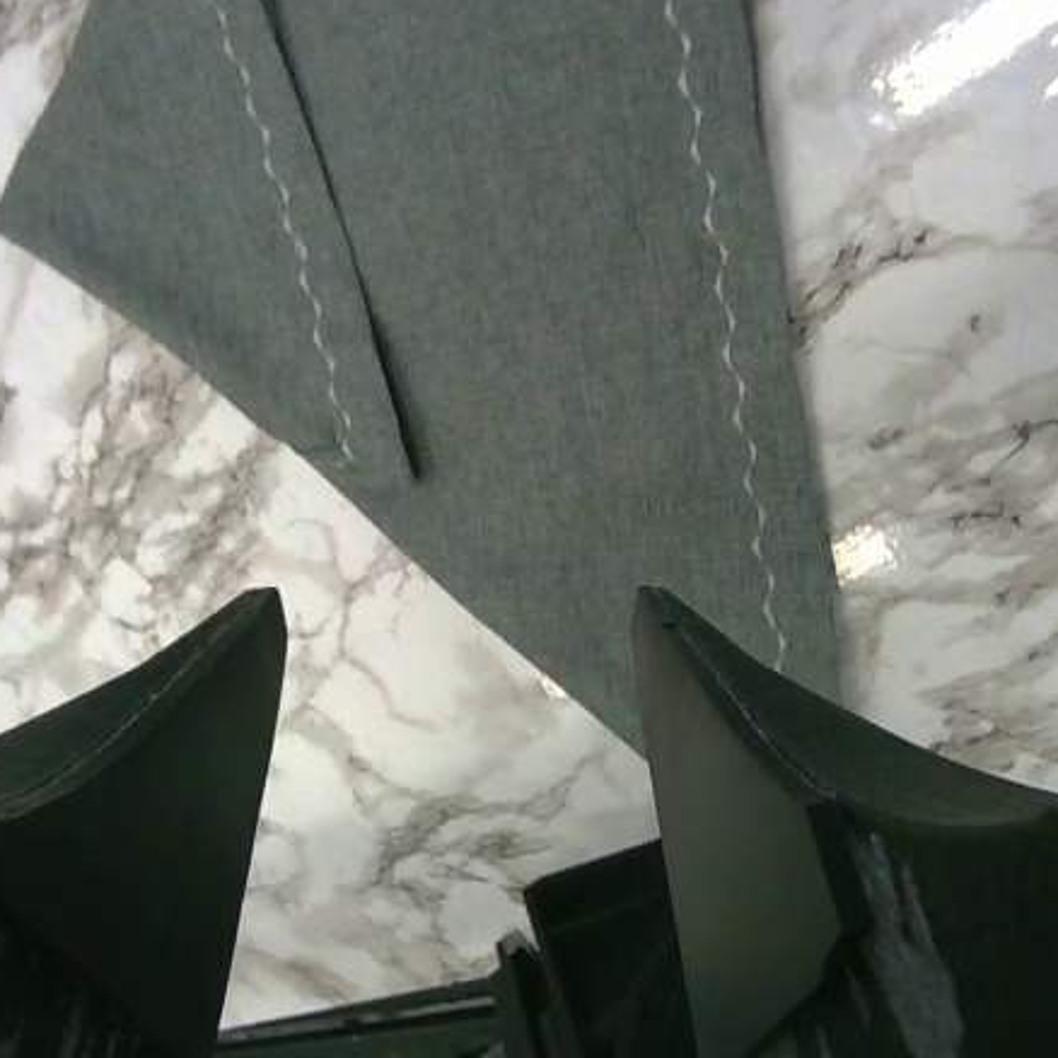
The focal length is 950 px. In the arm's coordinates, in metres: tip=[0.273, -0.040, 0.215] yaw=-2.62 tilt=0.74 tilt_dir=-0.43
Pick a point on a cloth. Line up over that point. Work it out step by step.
Cloth: pixel (416, 163)
Where the gripper would land: (753, 390)
Gap right in the image ≈ -0.126 m
Gap up in the image ≈ 0.076 m
Image right, in the arm's axes = (cos(yaw), sin(yaw)) = (cos(-2.62), sin(-2.62)) = (-0.867, -0.498)
Image up, in the arm's axes = (-sin(yaw), cos(yaw)) = (0.498, -0.867)
Move = gap right × image right + gap up × image up = -0.126 × (-0.867, -0.498) + 0.076 × (0.498, -0.867) = (0.147, -0.003) m
Target = tip + move = (0.273, -0.040) + (0.147, -0.003) = (0.420, -0.043) m
Length of the move = √(0.147² + (-0.003)²) = 0.147 m
Lined up already (within 0.02 m)? 0.147 ≥ 0.02, so no
